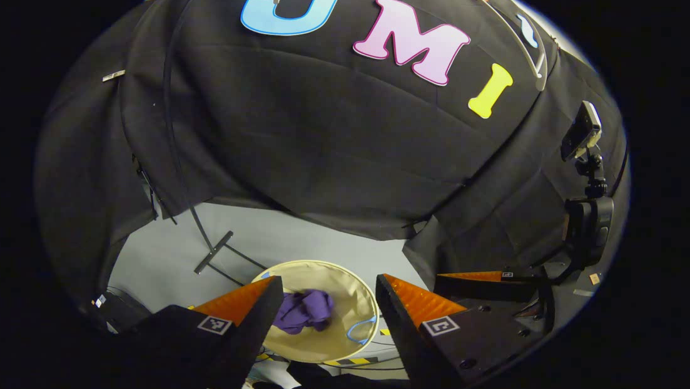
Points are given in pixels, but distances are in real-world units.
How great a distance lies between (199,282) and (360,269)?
0.731 m

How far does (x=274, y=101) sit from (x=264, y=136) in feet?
0.459

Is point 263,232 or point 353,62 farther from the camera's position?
point 263,232

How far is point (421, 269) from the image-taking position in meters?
0.806

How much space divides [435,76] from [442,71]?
0.032 m

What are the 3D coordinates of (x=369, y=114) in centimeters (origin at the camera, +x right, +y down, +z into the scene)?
(7.2, -25.5, 52.1)

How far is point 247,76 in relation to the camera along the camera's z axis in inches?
16.25

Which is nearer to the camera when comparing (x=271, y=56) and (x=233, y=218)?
(x=271, y=56)

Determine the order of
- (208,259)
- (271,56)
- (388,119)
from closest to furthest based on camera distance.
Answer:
(271,56) < (388,119) < (208,259)

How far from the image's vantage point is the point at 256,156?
0.627 meters

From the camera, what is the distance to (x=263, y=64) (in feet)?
1.288

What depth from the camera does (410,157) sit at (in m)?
0.634

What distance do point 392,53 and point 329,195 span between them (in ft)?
1.933

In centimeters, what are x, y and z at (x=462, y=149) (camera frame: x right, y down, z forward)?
(42.0, -17.4, 60.6)

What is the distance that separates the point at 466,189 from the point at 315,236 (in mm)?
711

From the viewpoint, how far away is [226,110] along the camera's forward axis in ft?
1.597

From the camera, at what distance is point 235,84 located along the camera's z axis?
42.4 centimetres

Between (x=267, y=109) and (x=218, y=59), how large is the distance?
0.813 ft

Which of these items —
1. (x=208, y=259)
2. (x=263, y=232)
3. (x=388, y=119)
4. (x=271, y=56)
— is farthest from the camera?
(x=263, y=232)

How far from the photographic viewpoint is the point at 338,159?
25.09 inches

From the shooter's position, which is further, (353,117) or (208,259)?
(208,259)

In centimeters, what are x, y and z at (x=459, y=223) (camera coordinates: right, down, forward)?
(47.7, 13.9, 72.9)

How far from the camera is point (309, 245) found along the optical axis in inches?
34.65
